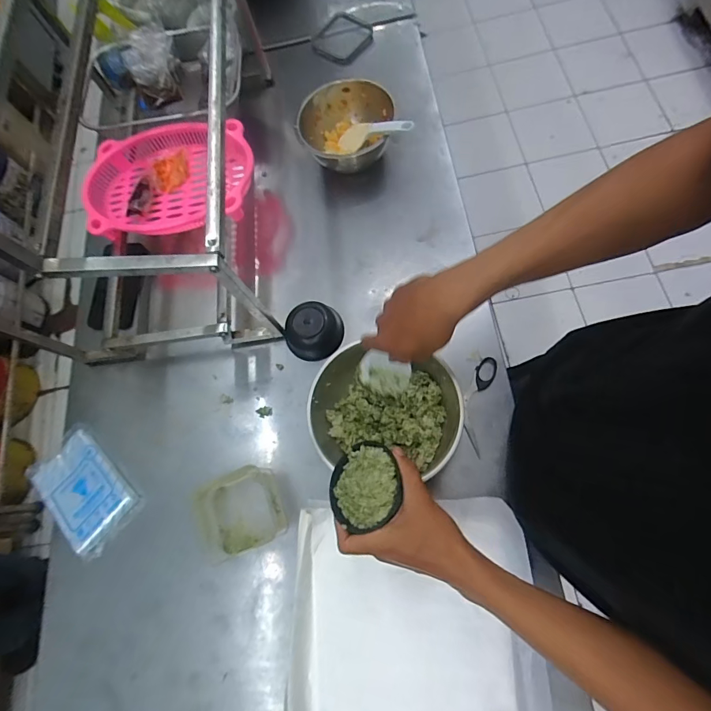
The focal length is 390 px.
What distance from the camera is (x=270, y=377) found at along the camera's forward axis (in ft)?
2.01

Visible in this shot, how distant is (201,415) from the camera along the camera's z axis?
23.90 inches

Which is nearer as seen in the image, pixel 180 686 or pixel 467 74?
pixel 180 686

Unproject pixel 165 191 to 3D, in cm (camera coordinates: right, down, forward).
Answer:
(-32.4, -28.0, 67.3)

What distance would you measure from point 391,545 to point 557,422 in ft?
0.75

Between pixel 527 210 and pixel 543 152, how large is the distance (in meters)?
0.29

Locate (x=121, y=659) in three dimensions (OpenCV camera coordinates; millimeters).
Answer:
(-303, 394, 511)

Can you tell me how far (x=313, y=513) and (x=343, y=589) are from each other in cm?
9.8

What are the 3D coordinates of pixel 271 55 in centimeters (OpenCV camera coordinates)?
(-17.0, -61.0, 80.1)

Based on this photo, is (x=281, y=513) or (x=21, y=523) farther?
(x=21, y=523)

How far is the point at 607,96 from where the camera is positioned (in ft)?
5.53

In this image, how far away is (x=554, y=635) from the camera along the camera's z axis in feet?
1.06

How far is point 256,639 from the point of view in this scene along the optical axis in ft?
1.66

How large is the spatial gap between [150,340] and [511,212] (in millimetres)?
1494

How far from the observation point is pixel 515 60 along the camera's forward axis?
1.82 m

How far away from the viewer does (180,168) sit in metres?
0.67

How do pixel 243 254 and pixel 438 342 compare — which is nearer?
pixel 438 342

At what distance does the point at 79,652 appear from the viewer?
1.666ft

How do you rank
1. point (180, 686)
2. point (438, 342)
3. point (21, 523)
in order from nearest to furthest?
point (438, 342) → point (180, 686) → point (21, 523)

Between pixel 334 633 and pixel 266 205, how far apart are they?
0.70 meters

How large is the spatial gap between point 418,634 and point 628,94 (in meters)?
2.15

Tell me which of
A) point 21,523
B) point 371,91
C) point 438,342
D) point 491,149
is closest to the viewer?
point 438,342

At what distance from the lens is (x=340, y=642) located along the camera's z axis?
483 mm
